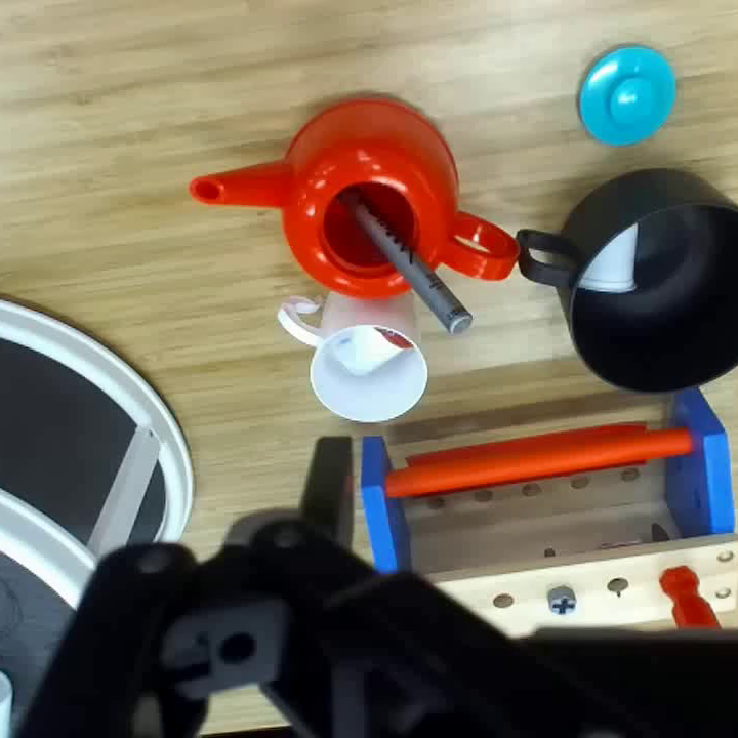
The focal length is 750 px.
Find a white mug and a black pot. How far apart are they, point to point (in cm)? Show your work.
White mug: pixel (368, 370), depth ≈ 50.3 cm
Black pot: pixel (664, 334), depth ≈ 51.5 cm
Difference in the image plane ≈ 20.3 cm
Depth difference = 51.5 − 50.3 = 1.2 cm
Straight-line distance = √(difference in the image plane² + depth difference²) = √(20.3² + 1.2²) = 20.3 cm
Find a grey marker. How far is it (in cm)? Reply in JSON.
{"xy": [427, 285], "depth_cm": 39.5}
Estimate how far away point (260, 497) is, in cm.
65.4
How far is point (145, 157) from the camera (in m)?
0.474
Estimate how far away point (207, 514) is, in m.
0.664
